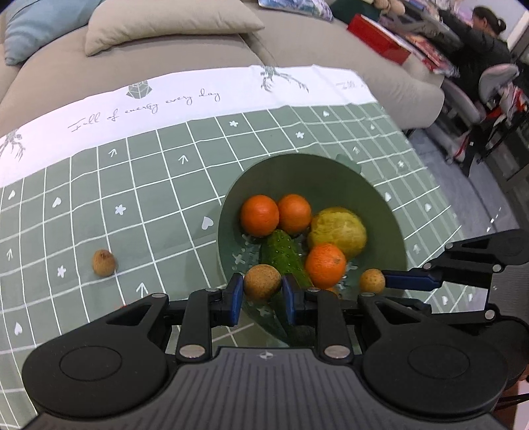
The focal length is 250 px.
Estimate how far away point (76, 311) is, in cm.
19.1
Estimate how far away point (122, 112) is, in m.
0.320
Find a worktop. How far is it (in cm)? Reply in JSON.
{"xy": [132, 185], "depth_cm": 27.1}
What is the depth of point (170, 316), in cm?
9.2
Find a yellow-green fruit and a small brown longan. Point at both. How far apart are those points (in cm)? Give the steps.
Yellow-green fruit: at (339, 230), depth ≈ 24.4 cm
Small brown longan: at (262, 282), depth ≈ 15.0 cm
Offset in the image plane ≈ 8.2 cm
Depth offset = 24.4 − 15.0 = 9.4 cm
Total distance = √(offset in the image plane² + depth offset²) = √(8.2² + 9.4²) = 12.5 cm
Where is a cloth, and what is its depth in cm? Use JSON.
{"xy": [82, 220], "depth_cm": 23.5}
